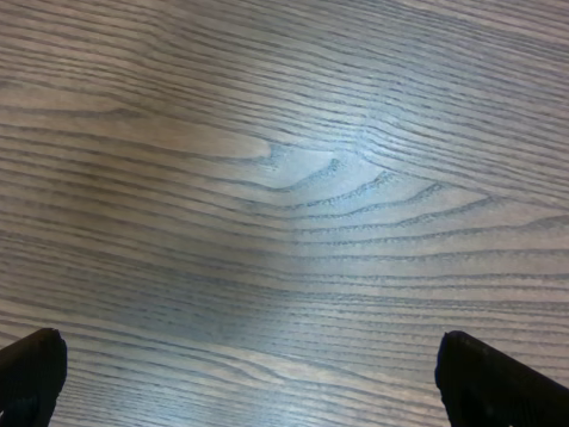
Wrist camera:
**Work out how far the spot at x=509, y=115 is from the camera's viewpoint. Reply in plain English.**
The z-distance from the camera to the spot at x=509, y=115 is 23.1 centimeters.

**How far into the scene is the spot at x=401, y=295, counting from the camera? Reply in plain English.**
Along the camera's viewing axis, the spot at x=401, y=295 is 23.7 centimeters out.

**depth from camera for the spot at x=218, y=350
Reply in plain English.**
The spot at x=218, y=350 appears at a camera distance of 22.8 centimeters.

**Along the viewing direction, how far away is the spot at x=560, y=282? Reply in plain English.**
The spot at x=560, y=282 is at a depth of 24.7 centimeters.

